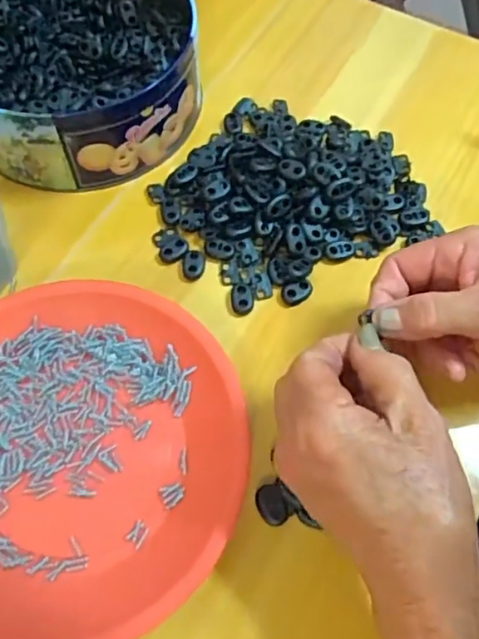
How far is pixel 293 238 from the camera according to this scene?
0.389 metres

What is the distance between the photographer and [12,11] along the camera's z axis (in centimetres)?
43.2

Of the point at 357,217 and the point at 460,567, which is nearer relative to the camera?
the point at 460,567

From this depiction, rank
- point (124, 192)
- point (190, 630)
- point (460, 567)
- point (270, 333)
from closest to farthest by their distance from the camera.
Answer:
point (460, 567)
point (190, 630)
point (270, 333)
point (124, 192)

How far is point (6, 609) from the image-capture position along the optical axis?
295 mm

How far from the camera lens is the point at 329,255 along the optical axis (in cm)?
39.6

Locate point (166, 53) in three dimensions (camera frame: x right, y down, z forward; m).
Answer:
(-0.054, -0.197, 0.418)

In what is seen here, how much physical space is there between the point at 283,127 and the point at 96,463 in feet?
0.909

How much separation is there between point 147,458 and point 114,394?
0.043 meters

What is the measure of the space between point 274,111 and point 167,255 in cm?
15.2

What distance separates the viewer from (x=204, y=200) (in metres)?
0.405

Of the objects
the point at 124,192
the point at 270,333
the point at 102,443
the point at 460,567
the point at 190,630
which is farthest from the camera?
the point at 124,192

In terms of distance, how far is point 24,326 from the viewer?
35.7cm

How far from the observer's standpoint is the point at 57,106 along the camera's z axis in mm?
411

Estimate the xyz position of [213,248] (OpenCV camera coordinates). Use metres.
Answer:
(-0.018, -0.049, 0.397)

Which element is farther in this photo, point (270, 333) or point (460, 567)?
point (270, 333)

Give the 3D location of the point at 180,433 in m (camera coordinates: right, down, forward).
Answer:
(-0.035, 0.065, 0.345)

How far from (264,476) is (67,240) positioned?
20.6 centimetres

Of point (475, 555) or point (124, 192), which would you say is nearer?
point (475, 555)

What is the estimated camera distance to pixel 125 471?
0.336 meters

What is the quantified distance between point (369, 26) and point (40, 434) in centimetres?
43.9

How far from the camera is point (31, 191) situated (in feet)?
1.373

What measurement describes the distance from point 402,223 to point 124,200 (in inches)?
7.86
